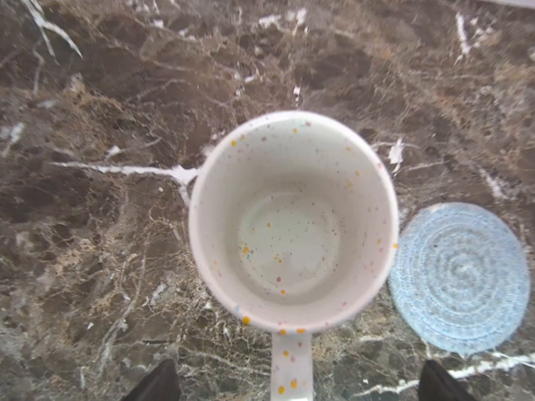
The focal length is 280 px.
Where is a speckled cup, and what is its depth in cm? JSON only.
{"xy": [288, 162], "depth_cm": 16.0}
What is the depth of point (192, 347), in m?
0.203
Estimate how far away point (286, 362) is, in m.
0.120
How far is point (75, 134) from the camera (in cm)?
22.6
